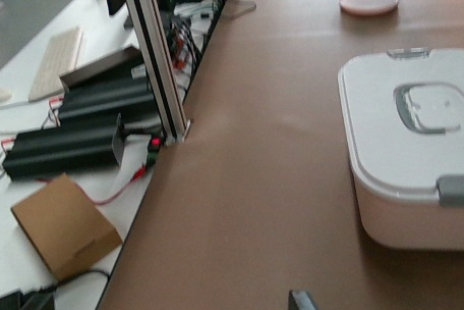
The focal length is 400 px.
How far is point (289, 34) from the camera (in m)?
1.150
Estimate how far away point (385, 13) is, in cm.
113.6
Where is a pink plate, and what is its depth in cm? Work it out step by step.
Position in the image: (368, 1)
Endpoints: (339, 1), (399, 1)
Apparent size = 399 - 339 = 60 px
Physical size ≈ 16.8 cm
Distance from the camera = focal length × physical size / apparent size = 400 × 16.8 / 60 = 112.0 cm
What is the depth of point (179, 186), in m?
0.748
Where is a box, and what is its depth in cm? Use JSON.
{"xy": [426, 157], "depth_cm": 49.0}
